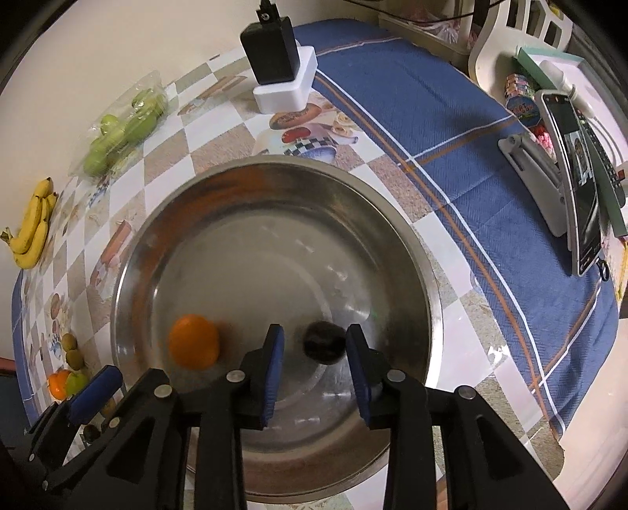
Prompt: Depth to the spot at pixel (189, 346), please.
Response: 13.0 centimetres.

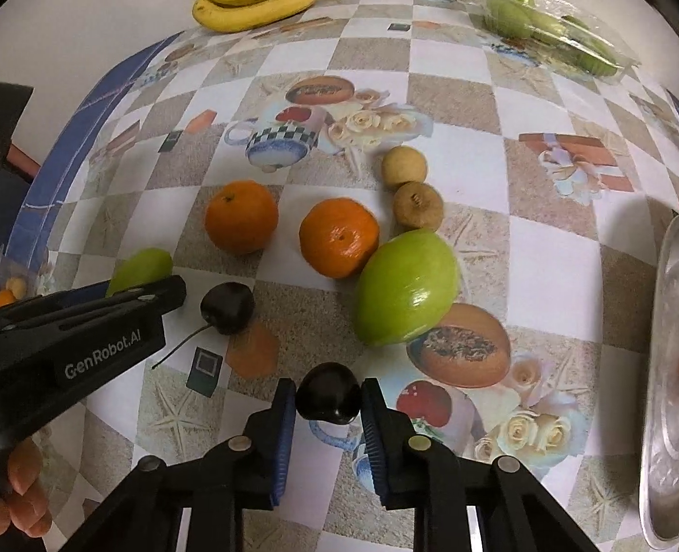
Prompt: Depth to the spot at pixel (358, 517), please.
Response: 11.1 centimetres.

